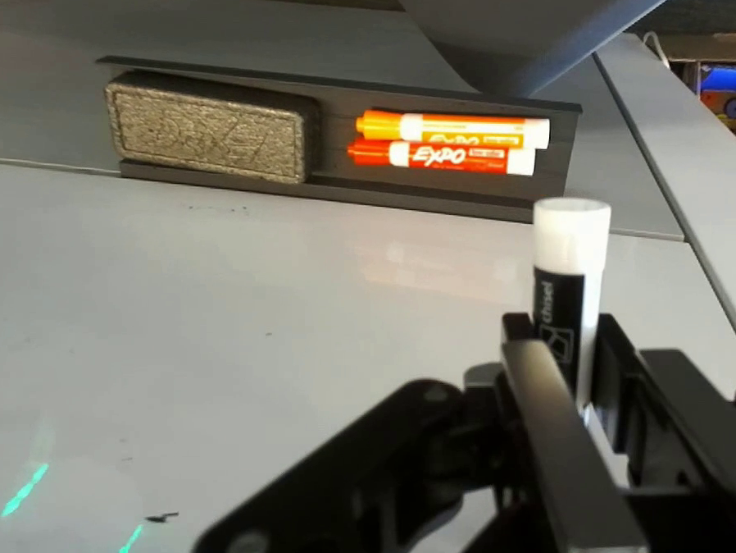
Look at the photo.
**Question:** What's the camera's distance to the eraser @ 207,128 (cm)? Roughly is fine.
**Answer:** 38 centimeters

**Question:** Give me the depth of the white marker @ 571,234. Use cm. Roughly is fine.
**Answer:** 14 centimeters

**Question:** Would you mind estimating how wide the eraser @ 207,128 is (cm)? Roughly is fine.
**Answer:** 6 centimeters

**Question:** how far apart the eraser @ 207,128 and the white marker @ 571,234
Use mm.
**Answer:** 315 millimeters

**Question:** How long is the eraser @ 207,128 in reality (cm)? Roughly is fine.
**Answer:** 13 centimeters

